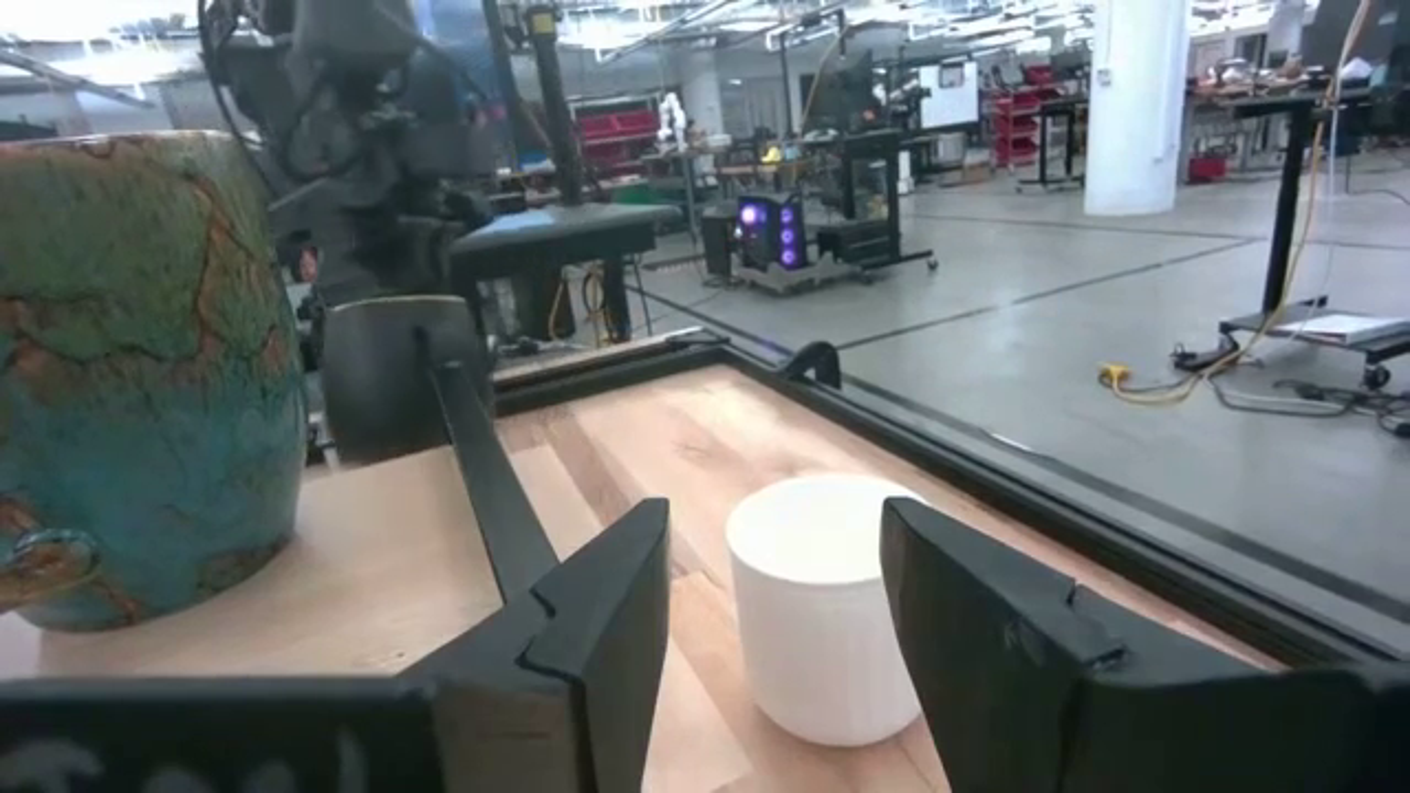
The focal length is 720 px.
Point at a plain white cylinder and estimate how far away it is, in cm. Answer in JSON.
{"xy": [829, 681], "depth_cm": 29.0}
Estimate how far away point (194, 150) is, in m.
0.170
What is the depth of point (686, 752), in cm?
31.2
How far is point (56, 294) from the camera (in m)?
0.151
